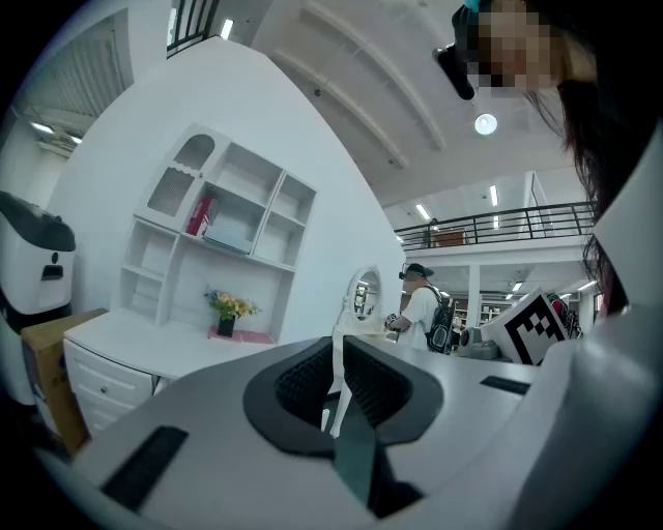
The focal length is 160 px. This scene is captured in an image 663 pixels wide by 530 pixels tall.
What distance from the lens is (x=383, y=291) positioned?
2.01m

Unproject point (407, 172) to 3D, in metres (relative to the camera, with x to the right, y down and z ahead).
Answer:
(2.684, -3.282, 4.907)

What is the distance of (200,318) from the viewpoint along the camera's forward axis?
0.78 metres

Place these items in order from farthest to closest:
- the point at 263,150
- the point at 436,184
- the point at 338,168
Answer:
the point at 436,184 > the point at 338,168 > the point at 263,150

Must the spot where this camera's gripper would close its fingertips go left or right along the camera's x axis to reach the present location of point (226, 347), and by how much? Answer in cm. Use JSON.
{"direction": "left", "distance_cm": 56.6}

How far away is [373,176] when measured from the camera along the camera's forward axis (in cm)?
526.3

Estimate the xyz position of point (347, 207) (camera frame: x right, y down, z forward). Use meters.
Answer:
(0.153, -0.603, 1.649)

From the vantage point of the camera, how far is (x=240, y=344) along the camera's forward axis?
0.76 meters

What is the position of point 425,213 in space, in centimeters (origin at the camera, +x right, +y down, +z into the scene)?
(349.6, -186.9, 533.6)

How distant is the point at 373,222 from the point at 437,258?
2995mm

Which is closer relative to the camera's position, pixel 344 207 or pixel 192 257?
pixel 192 257

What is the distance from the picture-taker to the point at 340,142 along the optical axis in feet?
5.41

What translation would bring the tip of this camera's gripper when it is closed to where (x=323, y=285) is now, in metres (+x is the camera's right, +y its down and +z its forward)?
(-0.098, 0.155, 1.311)

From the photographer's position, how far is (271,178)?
1.06 m

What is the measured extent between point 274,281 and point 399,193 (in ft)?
18.60

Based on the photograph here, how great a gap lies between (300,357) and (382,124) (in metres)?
5.93

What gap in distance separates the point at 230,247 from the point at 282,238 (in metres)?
0.49

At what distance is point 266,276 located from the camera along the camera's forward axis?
43.13 inches

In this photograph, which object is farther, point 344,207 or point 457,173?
point 457,173

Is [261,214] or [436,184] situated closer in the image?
[261,214]

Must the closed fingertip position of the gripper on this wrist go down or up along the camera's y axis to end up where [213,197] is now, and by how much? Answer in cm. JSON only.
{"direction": "up", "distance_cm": 46.8}

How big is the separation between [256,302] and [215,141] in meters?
1.08

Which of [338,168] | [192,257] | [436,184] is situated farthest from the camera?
[436,184]

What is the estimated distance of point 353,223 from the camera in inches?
67.25

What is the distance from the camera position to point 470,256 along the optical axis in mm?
3035

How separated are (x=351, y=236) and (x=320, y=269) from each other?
0.54 metres

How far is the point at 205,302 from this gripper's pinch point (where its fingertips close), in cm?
110.5
